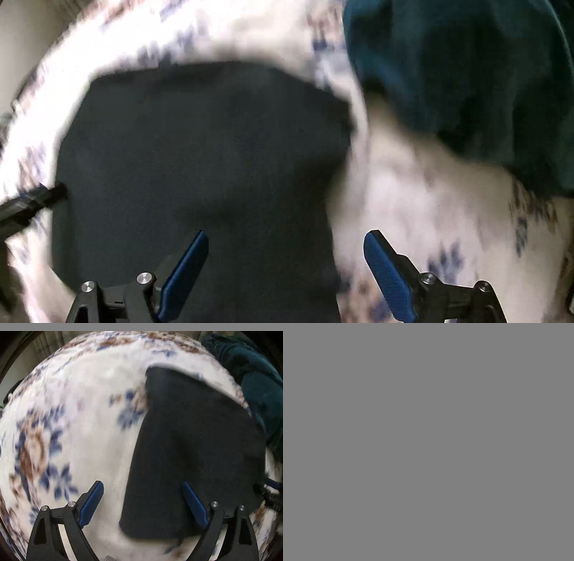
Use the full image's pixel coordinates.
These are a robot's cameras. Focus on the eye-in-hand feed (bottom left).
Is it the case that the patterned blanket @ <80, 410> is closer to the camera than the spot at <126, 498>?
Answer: No.
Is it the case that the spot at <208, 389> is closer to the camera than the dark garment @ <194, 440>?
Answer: No.
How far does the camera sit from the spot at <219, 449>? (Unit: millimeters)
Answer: About 128 millimeters.
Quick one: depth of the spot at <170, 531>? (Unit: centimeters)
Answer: About 9.3 centimeters.
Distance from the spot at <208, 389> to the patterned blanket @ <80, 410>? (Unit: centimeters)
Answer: About 23.0 centimeters.
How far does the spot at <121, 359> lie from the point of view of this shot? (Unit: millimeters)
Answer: About 195 millimeters.
